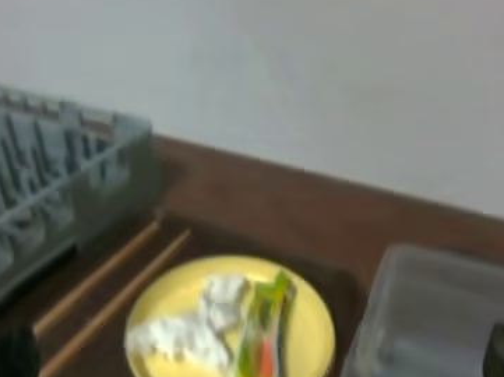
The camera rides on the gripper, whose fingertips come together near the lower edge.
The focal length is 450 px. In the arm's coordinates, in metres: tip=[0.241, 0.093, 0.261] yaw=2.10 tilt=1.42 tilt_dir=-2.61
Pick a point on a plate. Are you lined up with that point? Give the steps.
Plate: at (231, 344)
Where the gripper would land if it went straight down: below the picture
Offset right in the picture ≈ -0.028 m
Offset up in the picture ≈ 0.205 m
Picture right, in the arm's axes = (cos(yaw), sin(yaw)) = (cos(2.10), sin(2.10)) = (-0.505, 0.863)
Picture up, in the arm's axes = (-sin(yaw), cos(yaw)) = (-0.863, -0.505)
Move = offset right × picture right + offset up × picture up = -0.028 × (-0.505, 0.863) + 0.205 × (-0.863, -0.505) = (-0.163, -0.128) m
Goal = tip + move = (0.241, 0.093) + (-0.163, -0.128) = (0.078, -0.035) m
Distance to move = √((-0.163)² + (-0.128)²) = 0.207 m
Lined up (within 0.02 m)? 0.207 ≥ 0.02, so no
